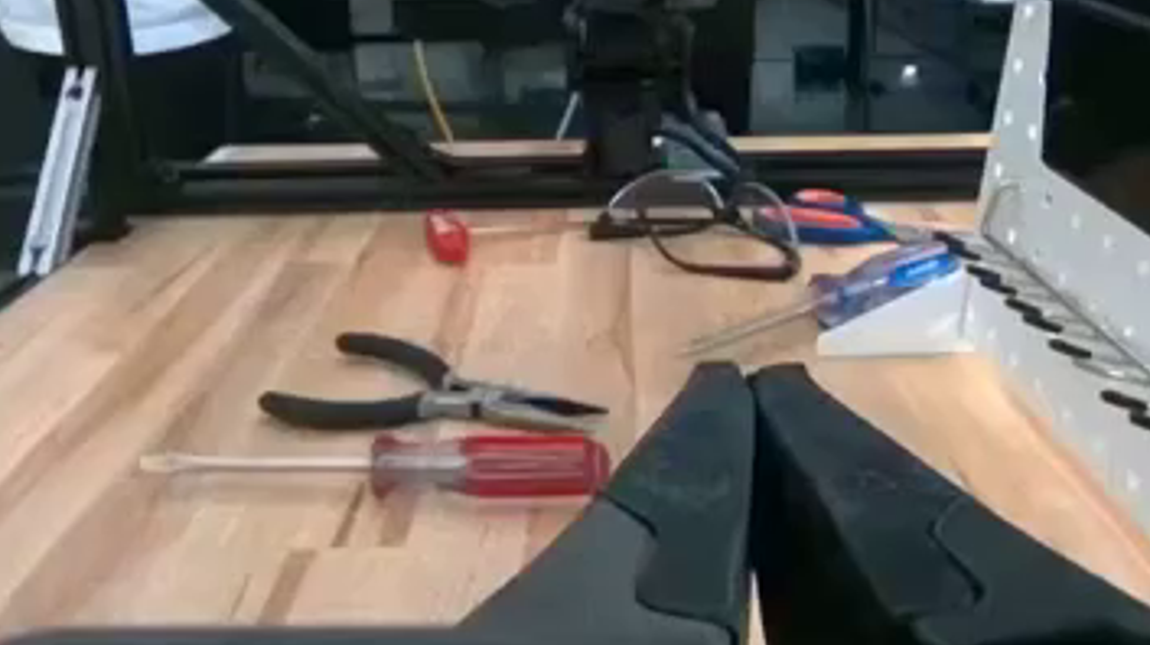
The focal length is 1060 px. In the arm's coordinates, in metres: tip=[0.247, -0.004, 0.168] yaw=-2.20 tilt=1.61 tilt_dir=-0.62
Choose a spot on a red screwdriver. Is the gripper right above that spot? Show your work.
Red screwdriver: at (493, 464)
Going straight down, the gripper lands: below the image
Offset right in the image ≈ -0.076 m
Offset up in the image ≈ 0.271 m
Image right, in the arm's axes = (cos(yaw), sin(yaw)) = (cos(-2.20), sin(-2.20)) = (-0.589, -0.808)
Image up, in the arm's axes = (-sin(yaw), cos(yaw)) = (0.808, -0.589)
Move = offset right × image right + offset up × image up = -0.076 × (-0.589, -0.808) + 0.271 × (0.808, -0.589) = (0.264, -0.098) m
New position = tip + move = (0.247, -0.004) + (0.264, -0.098) = (0.511, -0.102) m
Length of the move = √(0.264² + (-0.098)²) = 0.282 m
Lined up (within 0.02 m)? 0.282 ≥ 0.02, so no
